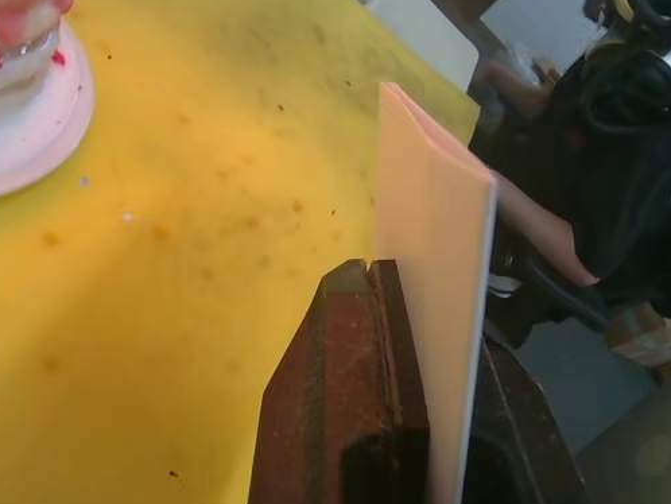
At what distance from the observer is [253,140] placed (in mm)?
231

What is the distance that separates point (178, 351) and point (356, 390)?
4.24 inches

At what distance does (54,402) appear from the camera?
12.9cm

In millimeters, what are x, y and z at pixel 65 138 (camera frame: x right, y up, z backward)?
(-82, 35, -159)

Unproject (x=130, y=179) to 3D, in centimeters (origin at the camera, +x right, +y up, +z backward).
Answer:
(-6.9, 2.5, -17.9)

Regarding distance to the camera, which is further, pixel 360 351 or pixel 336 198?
pixel 336 198

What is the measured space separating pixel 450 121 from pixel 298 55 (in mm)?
191

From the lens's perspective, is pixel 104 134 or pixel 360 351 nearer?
pixel 360 351

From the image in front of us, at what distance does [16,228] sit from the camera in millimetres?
147

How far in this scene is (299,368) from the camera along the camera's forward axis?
2.61 inches

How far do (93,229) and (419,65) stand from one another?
336 millimetres

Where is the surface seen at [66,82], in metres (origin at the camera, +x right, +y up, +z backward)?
(-0.087, 0.054, -0.169)

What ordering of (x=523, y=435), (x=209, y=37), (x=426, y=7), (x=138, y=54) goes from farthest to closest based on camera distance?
(x=426, y=7) > (x=209, y=37) > (x=138, y=54) > (x=523, y=435)

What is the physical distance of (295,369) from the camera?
0.218 ft

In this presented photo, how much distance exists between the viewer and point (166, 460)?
0.138 meters

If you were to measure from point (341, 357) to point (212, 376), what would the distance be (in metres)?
0.105

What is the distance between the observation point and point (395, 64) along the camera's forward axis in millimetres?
386

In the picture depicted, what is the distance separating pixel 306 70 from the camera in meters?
0.293

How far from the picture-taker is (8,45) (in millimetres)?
127

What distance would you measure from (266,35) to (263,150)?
0.299 ft

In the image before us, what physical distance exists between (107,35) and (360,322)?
7.49 inches

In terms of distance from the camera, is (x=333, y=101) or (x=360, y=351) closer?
(x=360, y=351)

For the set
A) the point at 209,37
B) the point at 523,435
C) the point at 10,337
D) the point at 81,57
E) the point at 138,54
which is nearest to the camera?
the point at 523,435
